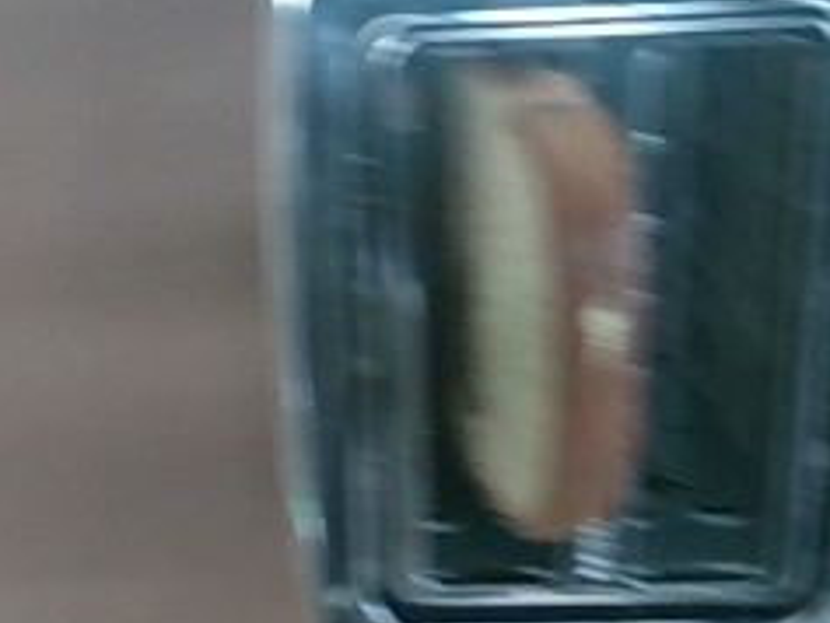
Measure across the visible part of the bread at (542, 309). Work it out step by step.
Physical size ≈ 10.8 cm
Edges: (542, 68), (542, 540)
Size in the image = 540 - 68 = 472 px
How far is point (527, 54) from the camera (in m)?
0.310
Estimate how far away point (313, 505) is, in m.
0.352
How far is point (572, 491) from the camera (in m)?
0.300
